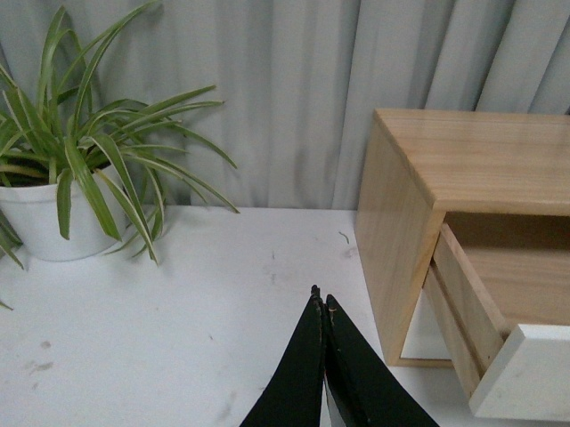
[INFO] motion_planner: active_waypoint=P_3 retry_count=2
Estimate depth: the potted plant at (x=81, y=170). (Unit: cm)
Approximately 41.3cm
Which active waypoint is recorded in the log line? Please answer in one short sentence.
The active waypoint is P_3.
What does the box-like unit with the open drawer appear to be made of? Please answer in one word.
Wood
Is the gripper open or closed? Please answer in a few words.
It appears closed.
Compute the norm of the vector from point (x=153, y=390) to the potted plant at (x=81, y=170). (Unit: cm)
Approximately 26.0cm
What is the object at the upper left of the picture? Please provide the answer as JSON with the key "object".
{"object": "potted plant"}
